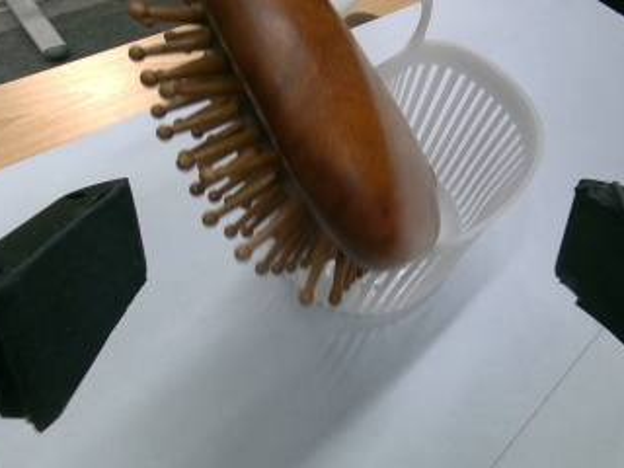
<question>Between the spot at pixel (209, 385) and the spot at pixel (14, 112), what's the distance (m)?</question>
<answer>0.245</answer>
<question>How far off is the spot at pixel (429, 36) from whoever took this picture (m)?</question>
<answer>0.385</answer>
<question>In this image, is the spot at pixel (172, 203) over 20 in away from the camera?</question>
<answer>No</answer>
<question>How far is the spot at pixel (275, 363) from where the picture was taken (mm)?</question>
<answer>218</answer>
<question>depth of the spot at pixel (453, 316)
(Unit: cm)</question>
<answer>24.4</answer>
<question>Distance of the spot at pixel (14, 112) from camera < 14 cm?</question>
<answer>No</answer>
